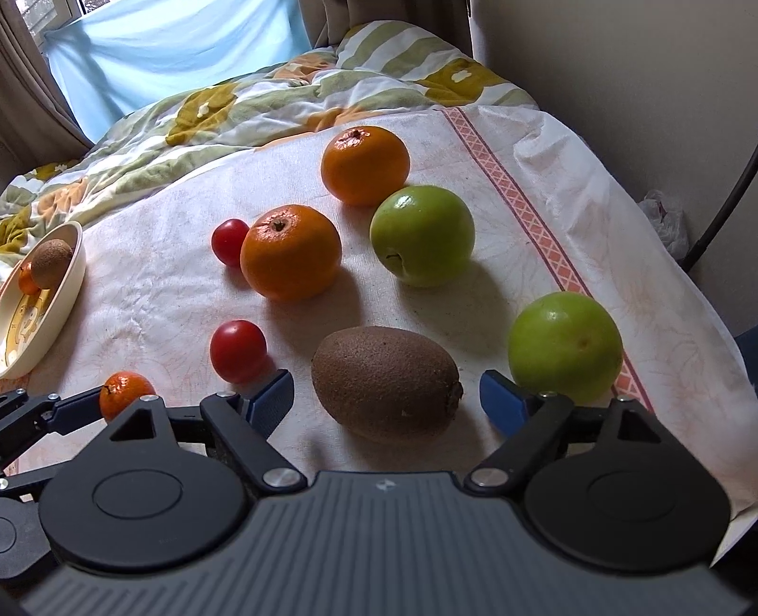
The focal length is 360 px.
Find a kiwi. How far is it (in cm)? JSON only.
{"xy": [388, 384], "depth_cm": 11.6}
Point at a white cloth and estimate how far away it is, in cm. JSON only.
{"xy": [156, 292], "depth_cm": 23.1}
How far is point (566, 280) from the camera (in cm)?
18.8
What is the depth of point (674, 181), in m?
0.497
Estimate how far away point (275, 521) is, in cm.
4.5
